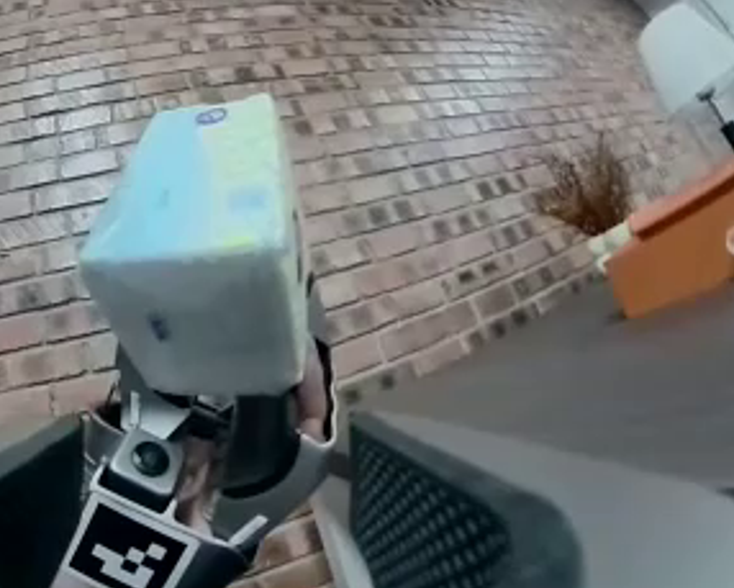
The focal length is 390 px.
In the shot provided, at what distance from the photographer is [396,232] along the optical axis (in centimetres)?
77.7

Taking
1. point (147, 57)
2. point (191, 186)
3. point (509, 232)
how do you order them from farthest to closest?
point (509, 232)
point (147, 57)
point (191, 186)

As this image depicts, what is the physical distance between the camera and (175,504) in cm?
14.5

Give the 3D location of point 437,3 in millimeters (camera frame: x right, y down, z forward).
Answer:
(319, -966, 1193)

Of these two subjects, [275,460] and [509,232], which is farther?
[509,232]

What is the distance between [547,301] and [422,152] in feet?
1.410

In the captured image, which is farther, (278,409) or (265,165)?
(278,409)

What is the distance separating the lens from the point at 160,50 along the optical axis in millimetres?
665

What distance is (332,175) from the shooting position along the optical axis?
2.462ft

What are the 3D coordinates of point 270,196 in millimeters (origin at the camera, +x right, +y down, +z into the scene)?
(-30, -32, 124)

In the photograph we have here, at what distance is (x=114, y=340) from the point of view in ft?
1.618

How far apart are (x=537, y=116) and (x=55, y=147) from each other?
129.4 cm

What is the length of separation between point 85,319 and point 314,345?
1.565 ft

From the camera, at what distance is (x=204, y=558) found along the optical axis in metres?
0.140

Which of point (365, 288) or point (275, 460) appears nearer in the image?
point (275, 460)

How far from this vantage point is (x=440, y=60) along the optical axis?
1.050m

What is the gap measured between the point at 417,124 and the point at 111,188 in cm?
70.2

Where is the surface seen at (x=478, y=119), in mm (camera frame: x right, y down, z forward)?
(317, -442, 1018)

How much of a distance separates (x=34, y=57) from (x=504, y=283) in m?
1.137

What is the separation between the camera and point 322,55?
0.859 metres

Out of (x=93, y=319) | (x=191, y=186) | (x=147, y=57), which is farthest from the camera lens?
(x=147, y=57)

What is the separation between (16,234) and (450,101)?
1.047 meters

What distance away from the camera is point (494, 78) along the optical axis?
1137 millimetres
